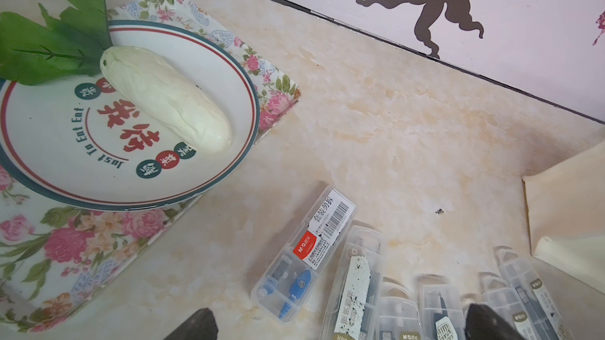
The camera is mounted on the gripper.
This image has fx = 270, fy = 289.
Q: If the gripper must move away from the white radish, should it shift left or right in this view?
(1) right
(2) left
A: 1
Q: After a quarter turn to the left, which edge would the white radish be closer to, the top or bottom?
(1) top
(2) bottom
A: 2
